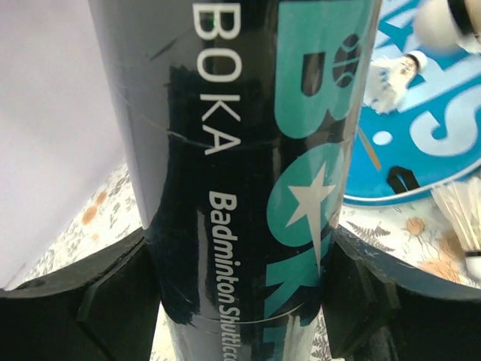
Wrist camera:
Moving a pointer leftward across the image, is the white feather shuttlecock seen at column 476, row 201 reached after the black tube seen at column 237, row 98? no
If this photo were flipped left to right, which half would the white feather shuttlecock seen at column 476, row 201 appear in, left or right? left
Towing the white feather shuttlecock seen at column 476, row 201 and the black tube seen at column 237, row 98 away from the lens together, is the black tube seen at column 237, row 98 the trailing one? yes
